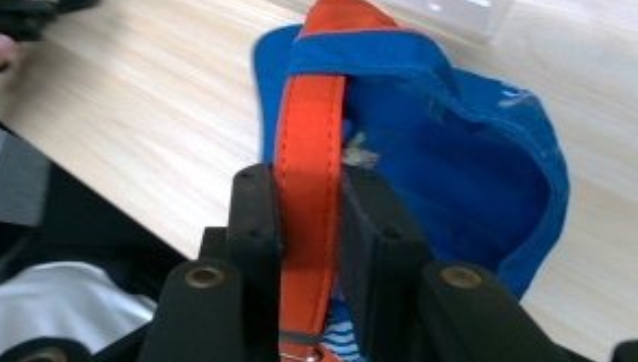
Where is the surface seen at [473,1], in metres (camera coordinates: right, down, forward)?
(0.080, -0.094, 0.256)

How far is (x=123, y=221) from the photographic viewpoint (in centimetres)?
49.1

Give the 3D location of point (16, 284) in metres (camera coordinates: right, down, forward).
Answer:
(-0.287, 0.099, 0.418)

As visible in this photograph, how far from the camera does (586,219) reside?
0.981ft

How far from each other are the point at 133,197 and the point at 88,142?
76 millimetres

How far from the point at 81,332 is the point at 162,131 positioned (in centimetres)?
18.3

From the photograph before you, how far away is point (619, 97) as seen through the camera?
11.54 inches

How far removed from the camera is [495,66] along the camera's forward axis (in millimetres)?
314

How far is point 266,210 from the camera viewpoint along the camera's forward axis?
86 mm

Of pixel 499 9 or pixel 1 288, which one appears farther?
pixel 1 288

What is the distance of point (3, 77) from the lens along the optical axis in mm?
464

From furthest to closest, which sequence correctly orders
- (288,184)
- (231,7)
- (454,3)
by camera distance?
(231,7)
(454,3)
(288,184)

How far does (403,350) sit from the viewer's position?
3.21 inches

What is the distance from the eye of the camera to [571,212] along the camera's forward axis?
0.990 ft

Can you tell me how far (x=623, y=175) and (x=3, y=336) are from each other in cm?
45.2

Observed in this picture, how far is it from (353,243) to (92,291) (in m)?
0.407

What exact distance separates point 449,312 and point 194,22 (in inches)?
14.87

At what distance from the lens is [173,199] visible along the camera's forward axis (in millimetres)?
395

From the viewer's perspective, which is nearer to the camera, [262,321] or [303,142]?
[262,321]

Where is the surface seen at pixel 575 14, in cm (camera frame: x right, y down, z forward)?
(15.2, -10.0, 30.0)

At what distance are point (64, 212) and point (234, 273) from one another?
0.529 meters

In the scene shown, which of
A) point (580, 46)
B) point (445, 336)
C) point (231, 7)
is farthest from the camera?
point (231, 7)

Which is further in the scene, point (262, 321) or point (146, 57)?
point (146, 57)
